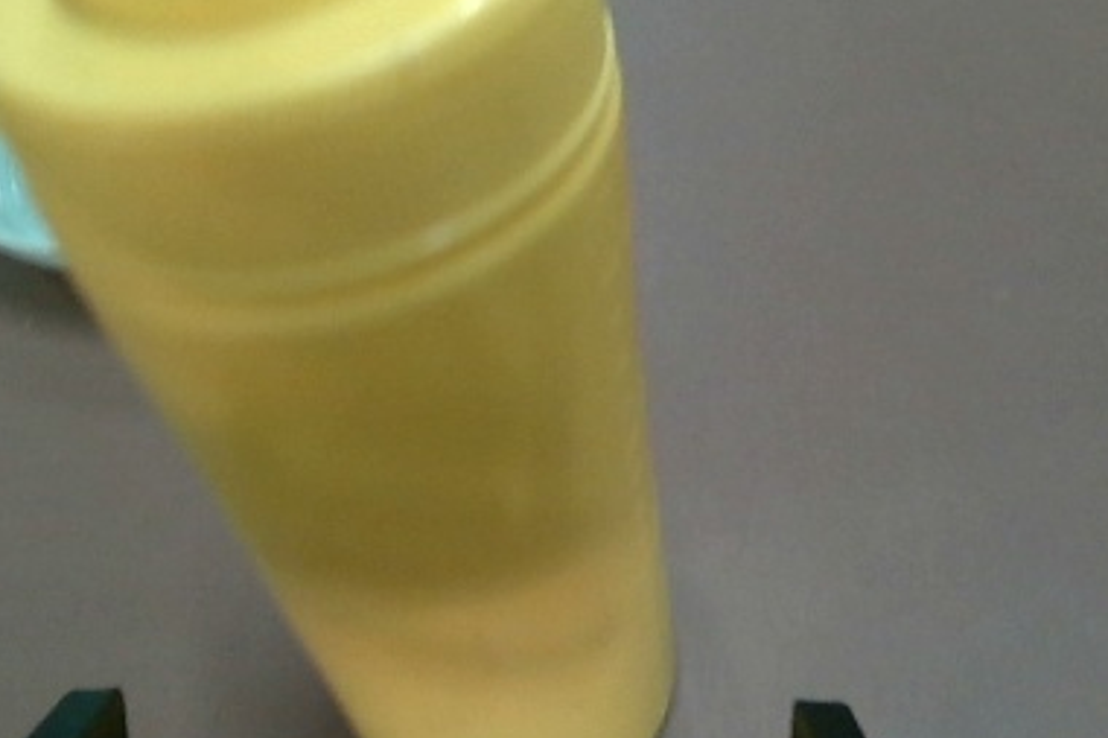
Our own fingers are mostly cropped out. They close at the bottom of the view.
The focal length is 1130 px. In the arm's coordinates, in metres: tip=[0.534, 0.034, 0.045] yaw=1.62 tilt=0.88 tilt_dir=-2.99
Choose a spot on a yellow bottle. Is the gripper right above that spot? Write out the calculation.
Yellow bottle: at (287, 45)
Spot straight below the gripper: (469, 724)
Offset right in the picture ~ 0.006 m (measured in the arm's xy plane; from this camera angle, the point appears left of the landing spot)
Offset up in the picture ~ 0.006 m
Picture right, in the arm's axes = (cos(yaw), sin(yaw)) = (cos(1.62), sin(1.62)) = (-0.049, 0.999)
Picture up, in the arm's axes = (-sin(yaw), cos(yaw)) = (-0.999, -0.049)
Move = offset right * picture right + offset up * picture up = 0.006 * (-0.049, 0.999) + 0.006 * (-0.999, -0.049) = (-0.006, 0.006) m
Target = tip + move = (0.534, 0.034) + (-0.006, 0.006) = (0.528, 0.040) m
Length of the move = sqrt((-0.006)**2 + 0.006**2) = 0.008 m
Lined up (within 0.02 m)? 0.008 < 0.02, so yes
